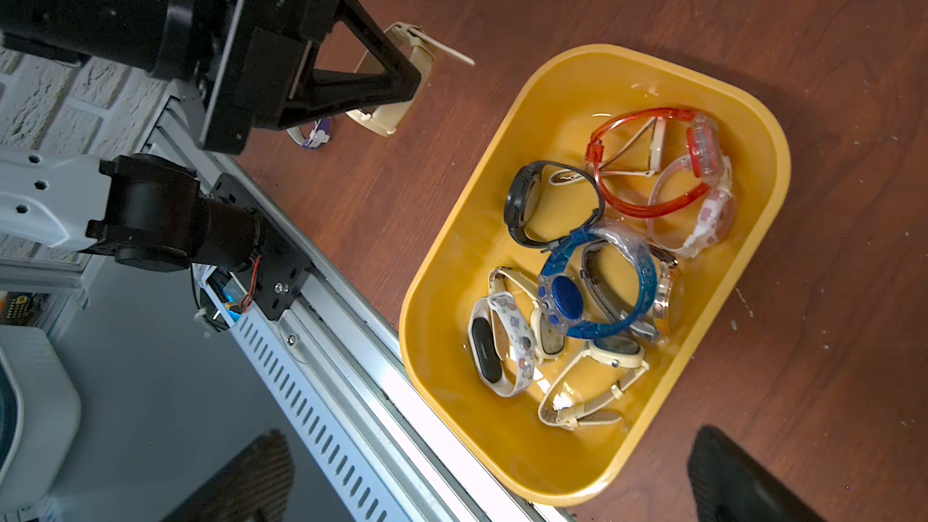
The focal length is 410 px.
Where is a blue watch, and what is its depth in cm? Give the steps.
Location: (562, 298)
Edges: (540, 297), (655, 264)
Size in the image = sqrt((655 - 540)^2 + (297 - 264)^2) = 120 px
Real size ≈ 7.6 cm
Distance = focal length * real size / size in the image = 410 * 7.6 / 120 = 26.0 cm
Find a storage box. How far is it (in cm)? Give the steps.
Location: (558, 466)
Edges: (471, 450), (696, 72)
Size in the image = sqrt((696 - 471)^2 + (450 - 72)^2) = 440 px
Real size ≈ 24.4 cm
Distance = focal length * real size / size in the image = 410 * 24.4 / 440 = 22.7 cm
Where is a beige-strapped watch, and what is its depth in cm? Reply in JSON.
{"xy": [614, 351], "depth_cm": 25.2}
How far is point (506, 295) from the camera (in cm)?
28.6
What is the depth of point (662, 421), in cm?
26.2
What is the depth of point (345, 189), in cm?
41.1
